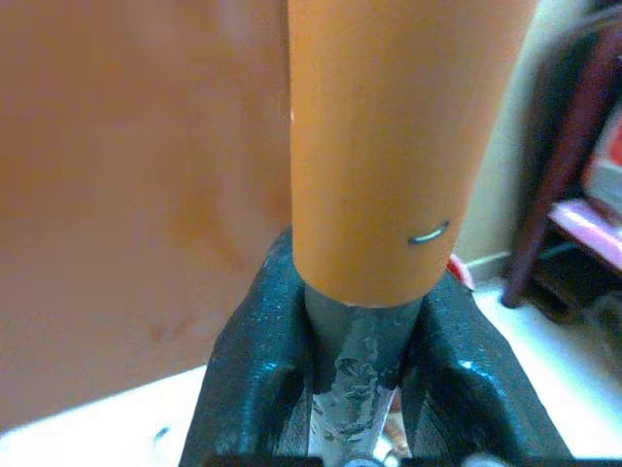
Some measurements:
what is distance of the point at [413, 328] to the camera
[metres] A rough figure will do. The camera is 0.07m from the point at [413, 328].
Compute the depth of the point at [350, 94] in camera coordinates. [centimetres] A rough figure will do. 5cm.
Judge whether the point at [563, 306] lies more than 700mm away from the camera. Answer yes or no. yes
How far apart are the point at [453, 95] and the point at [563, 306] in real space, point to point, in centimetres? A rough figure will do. Looks like 107cm.
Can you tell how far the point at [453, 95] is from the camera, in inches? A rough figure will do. It's 2in away.
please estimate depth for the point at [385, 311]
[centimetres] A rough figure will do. Approximately 6cm.
